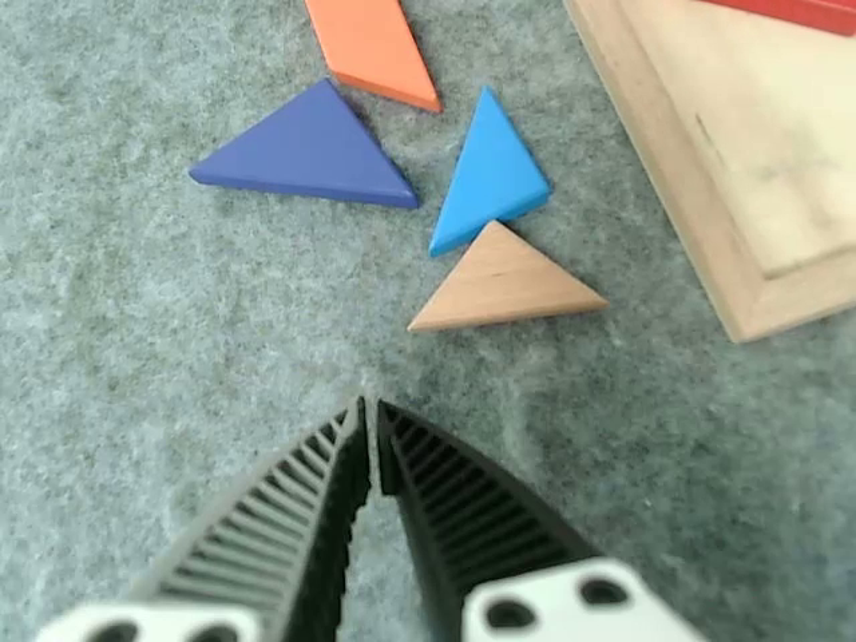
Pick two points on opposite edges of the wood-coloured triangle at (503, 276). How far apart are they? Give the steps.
True size ≈ 2.5 cm
Opposite edges: (496, 220), (509, 321)
Size in the image = √((509 − 496)² + (321 − 220)²) = 102 px
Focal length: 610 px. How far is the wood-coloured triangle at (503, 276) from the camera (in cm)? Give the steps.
Depth = focal length × true size ÷ size in the image = 610 × 2.5 ÷ 102 = 15.0 cm
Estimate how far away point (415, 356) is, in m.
0.155
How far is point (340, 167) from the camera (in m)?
0.159
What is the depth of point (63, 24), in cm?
19.0
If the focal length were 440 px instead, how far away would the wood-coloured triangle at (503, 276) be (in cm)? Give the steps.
Depth = focal length × true size ÷ size in the image = 440 × 2.5 ÷ 102 = 10.8 cm
